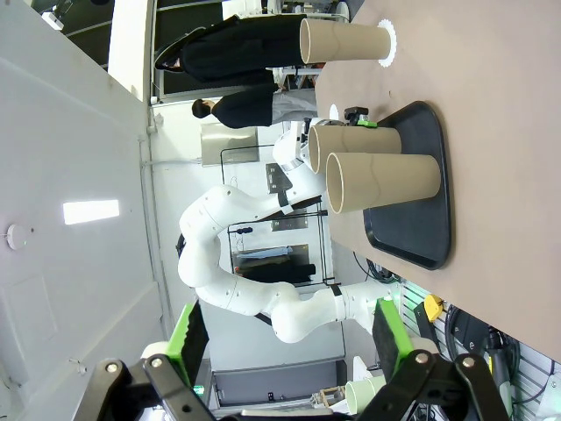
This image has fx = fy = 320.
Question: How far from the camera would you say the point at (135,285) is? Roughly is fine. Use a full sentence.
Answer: Looking through the camera, the point at (135,285) is about 3638 millimetres away.

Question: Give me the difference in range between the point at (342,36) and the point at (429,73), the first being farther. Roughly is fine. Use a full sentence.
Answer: From the camera, the point at (342,36) is more distant than the point at (429,73) by 70 millimetres.

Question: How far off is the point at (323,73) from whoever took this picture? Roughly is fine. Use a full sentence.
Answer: The range from the camera to the point at (323,73) is 971 millimetres.

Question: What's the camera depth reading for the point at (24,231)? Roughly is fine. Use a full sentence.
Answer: The camera sees the point at (24,231) at a depth of 1665 millimetres.

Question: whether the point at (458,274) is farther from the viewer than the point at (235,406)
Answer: no

